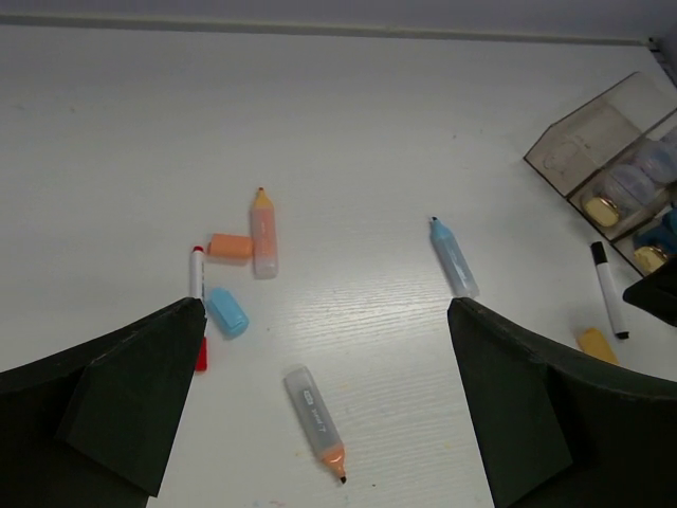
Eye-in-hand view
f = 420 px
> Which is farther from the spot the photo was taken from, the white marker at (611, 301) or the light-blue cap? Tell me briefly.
Farther: the white marker
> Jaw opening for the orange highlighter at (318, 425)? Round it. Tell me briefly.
Approximately 1 inch.
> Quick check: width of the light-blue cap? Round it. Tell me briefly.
Looks like 1 inch.
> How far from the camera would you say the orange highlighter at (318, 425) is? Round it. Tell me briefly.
Roughly 14 inches.
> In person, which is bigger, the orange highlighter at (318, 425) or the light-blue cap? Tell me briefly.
The orange highlighter, by longest dimension.
